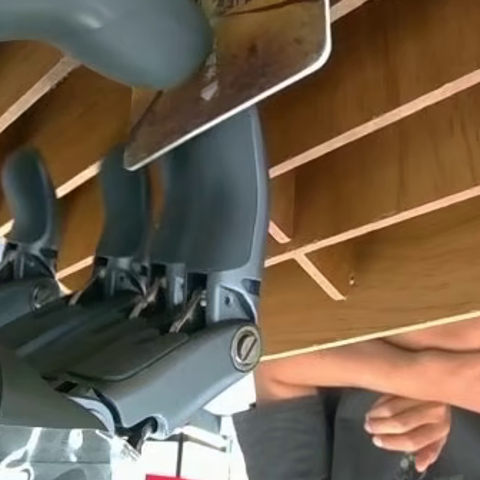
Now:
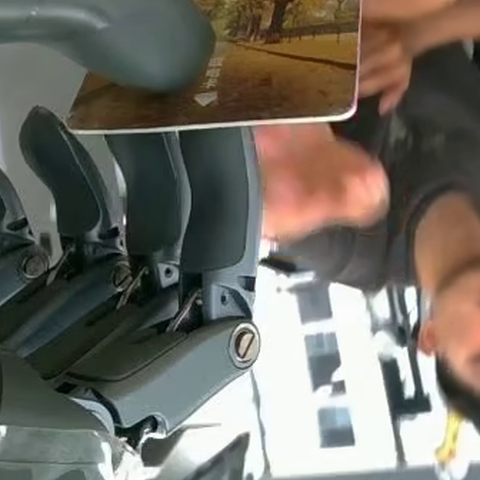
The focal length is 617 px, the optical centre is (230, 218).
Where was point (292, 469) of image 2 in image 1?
out of view
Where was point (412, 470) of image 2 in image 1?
out of view
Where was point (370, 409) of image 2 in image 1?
out of view
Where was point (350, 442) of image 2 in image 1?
out of view
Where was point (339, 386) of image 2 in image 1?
out of view
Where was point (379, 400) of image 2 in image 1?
out of view
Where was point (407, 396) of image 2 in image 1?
out of view
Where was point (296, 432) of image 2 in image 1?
out of view
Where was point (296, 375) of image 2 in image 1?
out of view
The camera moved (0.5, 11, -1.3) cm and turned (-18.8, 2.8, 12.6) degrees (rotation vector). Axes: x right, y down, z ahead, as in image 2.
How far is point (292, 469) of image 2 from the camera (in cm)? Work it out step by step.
Match in image 1: out of view, so can't triangulate
Depth ≈ 284.9 cm
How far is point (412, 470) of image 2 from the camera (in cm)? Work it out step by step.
Match in image 1: out of view, so can't triangulate
Depth ≈ 267.7 cm
